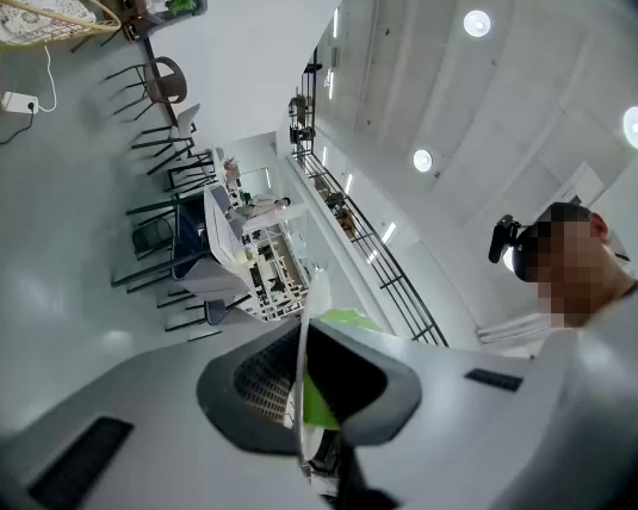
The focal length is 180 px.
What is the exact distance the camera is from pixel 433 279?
13.847 feet

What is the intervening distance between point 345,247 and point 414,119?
15.274 ft

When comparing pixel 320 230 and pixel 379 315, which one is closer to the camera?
pixel 379 315

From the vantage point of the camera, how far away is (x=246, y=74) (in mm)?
2027

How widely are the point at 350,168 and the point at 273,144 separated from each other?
3199 mm

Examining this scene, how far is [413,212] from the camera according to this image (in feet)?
16.243

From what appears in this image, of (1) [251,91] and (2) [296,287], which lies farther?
(2) [296,287]

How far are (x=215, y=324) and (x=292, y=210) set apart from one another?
3.793 meters

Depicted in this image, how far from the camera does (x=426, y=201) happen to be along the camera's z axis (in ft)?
16.331

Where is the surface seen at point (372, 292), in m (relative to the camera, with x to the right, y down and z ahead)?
(1.112, 0.788, 3.702)

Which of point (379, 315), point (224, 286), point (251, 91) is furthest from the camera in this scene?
point (379, 315)

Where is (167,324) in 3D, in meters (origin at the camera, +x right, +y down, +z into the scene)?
(-1.258, 0.633, 1.202)

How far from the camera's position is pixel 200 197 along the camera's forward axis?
1.181m

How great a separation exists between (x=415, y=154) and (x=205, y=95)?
4608mm

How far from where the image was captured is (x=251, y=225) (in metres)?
4.230

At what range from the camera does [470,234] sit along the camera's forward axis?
4342 millimetres

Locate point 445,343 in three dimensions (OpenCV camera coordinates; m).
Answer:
(2.787, 2.007, 3.449)

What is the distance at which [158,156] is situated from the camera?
162.6 cm

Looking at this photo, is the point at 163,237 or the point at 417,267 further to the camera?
the point at 417,267

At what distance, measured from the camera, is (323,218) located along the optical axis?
4.559m

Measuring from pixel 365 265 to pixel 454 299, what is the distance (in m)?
2.525

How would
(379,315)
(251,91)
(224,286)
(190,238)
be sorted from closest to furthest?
1. (224,286)
2. (190,238)
3. (251,91)
4. (379,315)

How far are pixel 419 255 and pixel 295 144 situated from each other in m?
5.600
